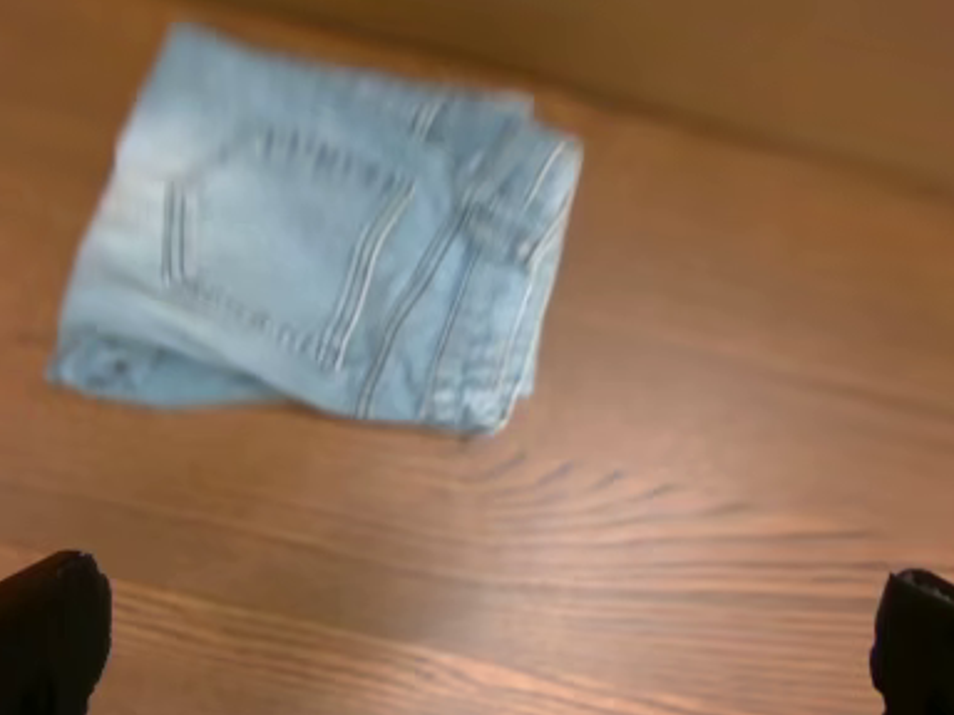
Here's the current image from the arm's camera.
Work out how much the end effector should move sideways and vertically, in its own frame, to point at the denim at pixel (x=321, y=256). 10.3 centimeters to the left, 10.6 centimeters down
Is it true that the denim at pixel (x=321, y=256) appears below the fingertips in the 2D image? no
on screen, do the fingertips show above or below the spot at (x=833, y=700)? above
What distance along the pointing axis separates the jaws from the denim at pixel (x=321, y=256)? 36.7 centimeters
